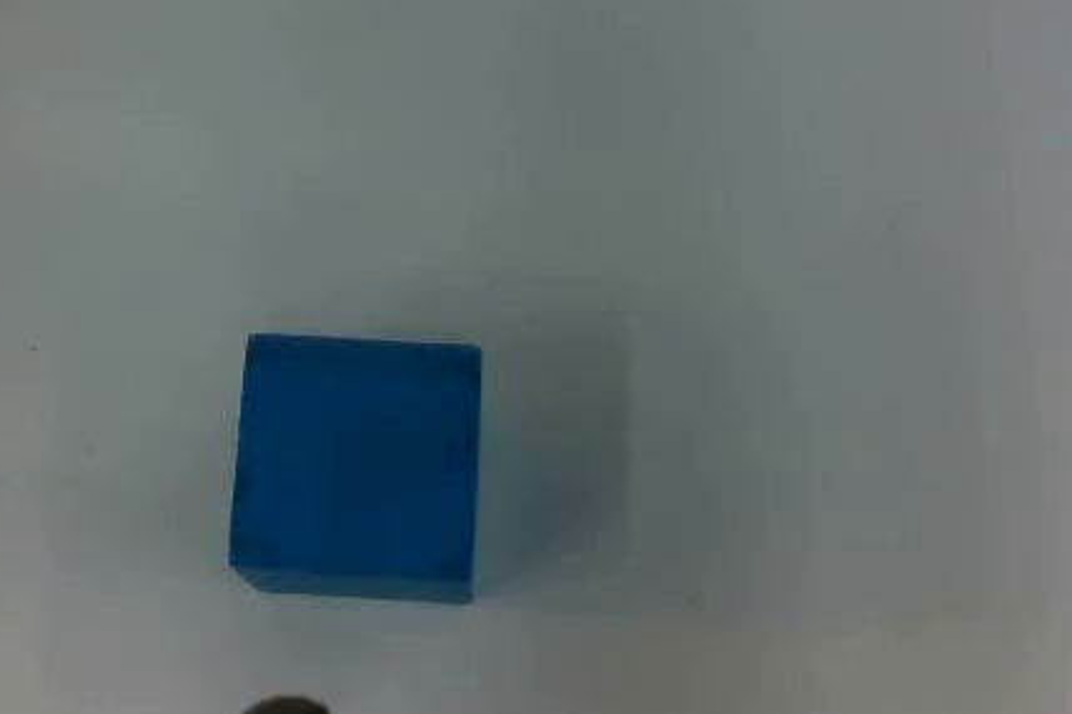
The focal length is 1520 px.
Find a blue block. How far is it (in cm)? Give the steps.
Pixel: (359, 432)
Edge pixels: (240, 460), (477, 474)
Span in the image = √((477 - 240)² + (474 - 460)²) = 237 px
Physical span ≈ 4.9 cm
Distance from the camera = focal length · physical span / span in the image = 1520 · 4.9 / 237 = 31.4 cm
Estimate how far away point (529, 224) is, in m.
0.379
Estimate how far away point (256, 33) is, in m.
0.397
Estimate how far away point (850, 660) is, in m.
0.347
